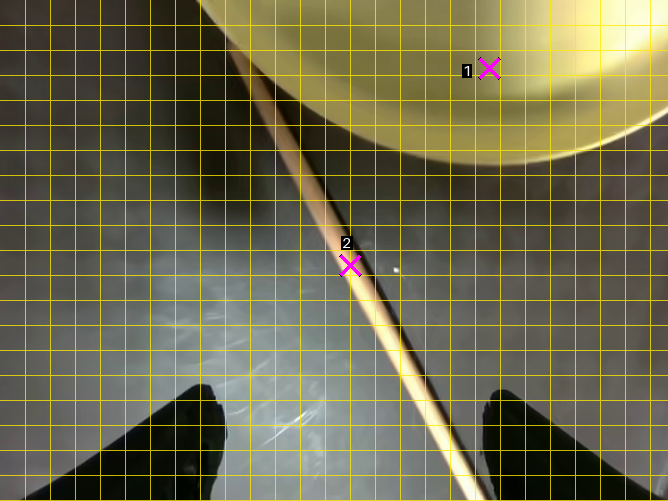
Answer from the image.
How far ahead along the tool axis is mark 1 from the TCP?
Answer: About 2.8 inches along the axis.
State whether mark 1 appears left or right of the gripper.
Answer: It's right for mark 1.
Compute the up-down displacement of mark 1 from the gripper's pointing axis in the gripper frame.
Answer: Jog 2.4 inches up.
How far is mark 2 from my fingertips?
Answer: About 2.3 inches.
